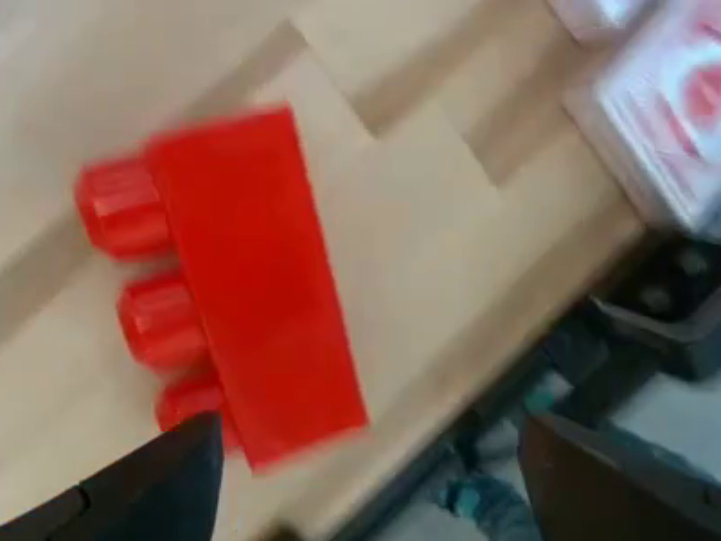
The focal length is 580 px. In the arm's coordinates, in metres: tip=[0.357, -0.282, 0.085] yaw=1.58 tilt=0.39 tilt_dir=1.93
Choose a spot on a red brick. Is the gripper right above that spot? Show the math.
Red brick: at (225, 297)
Spot straight below the gripper: (288, 356)
Gap right in the image ≈ -0.017 m
Gap up in the image ≈ 0.017 m
Image right, in the arm's axes = (cos(yaw), sin(yaw)) = (cos(1.58), sin(1.58)) = (-0.009, 1.000)
Image up, in the arm's axes = (-sin(yaw), cos(yaw)) = (-1.000, -0.009)
Move = gap right × image right + gap up × image up = -0.017 × (-0.009, 1.000) + 0.017 × (-1.000, -0.009) = (-0.017, -0.017) m
Goal = tip + move = (0.357, -0.282) + (-0.017, -0.017) = (0.340, -0.299) m
Distance to move = √((-0.017)² + (-0.017)²) = 0.024 m
Lined up (within 0.02 m)? 0.024 ≥ 0.02, so no
